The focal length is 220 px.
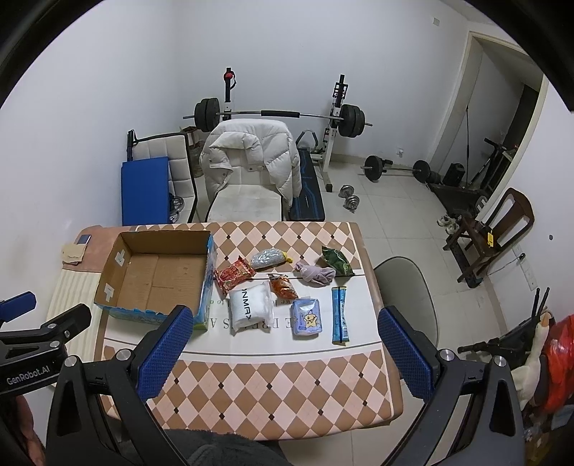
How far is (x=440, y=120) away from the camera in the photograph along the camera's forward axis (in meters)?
1.858

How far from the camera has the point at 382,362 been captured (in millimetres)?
562

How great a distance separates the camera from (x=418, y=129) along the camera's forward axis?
201.8cm

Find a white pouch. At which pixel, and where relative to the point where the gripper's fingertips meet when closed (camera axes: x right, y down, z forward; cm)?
(249, 308), offset (-10.2, 14.6, 46.1)

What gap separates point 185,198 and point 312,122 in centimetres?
150.8

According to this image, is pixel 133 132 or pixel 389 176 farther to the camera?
pixel 389 176

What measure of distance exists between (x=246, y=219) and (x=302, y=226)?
19.05 inches

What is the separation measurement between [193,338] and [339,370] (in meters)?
0.432

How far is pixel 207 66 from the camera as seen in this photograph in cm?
143.7

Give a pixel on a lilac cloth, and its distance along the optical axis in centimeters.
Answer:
(315, 274), 69.1 centimeters

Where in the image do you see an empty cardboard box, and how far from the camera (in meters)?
(158,272), 0.650 meters

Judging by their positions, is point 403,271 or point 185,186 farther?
point 185,186

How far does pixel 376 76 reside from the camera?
155.8 cm

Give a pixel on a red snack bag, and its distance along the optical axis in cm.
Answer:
(233, 274), 66.0 cm

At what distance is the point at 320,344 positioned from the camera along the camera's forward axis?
0.591 meters

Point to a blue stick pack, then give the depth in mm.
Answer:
(340, 315), 638 mm

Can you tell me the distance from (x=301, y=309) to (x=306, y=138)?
1.970 metres

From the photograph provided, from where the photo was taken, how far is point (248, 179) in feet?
4.404

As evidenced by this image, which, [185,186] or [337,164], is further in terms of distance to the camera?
[337,164]

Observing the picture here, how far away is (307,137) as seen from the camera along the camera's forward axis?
2.101 metres

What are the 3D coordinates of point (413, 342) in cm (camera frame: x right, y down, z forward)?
(5.8, 4.6, 8.1)

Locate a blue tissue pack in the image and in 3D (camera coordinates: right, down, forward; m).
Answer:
(307, 317), at (0.061, 0.215, 0.608)

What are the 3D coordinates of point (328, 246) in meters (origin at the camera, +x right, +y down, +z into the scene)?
(0.155, 0.012, 0.797)
